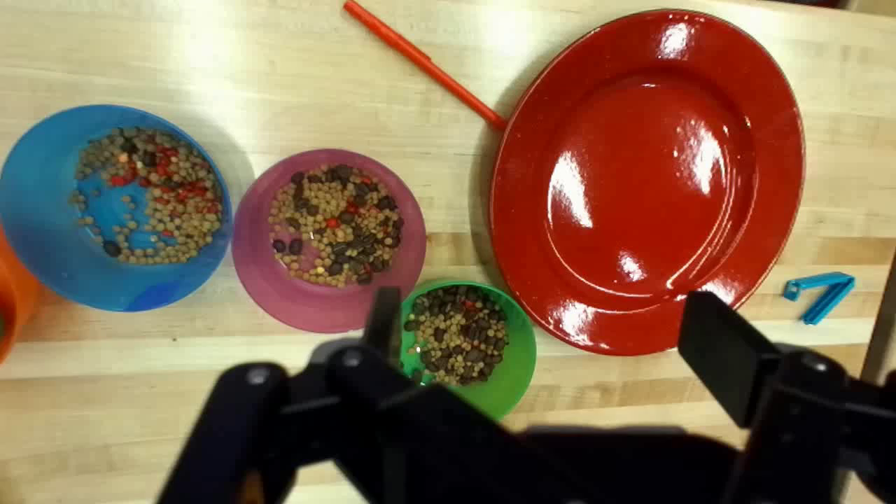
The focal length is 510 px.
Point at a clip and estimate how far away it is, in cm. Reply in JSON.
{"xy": [825, 280], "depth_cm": 44.2}
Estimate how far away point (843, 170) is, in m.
0.427
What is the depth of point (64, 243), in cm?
31.4
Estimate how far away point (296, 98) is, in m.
0.336
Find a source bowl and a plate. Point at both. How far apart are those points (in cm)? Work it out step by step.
Source bowl: at (42, 211), depth ≈ 30.3 cm
Plate: at (644, 189), depth ≈ 39.2 cm
Offset across the image ≈ 38.9 cm
Depth offset = 39.2 − 30.3 = 8.9 cm
Total distance = √(offset across the image² + depth offset²) = √(38.9² + 8.9²) = 39.9 cm
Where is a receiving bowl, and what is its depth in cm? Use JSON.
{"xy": [318, 309], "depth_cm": 34.7}
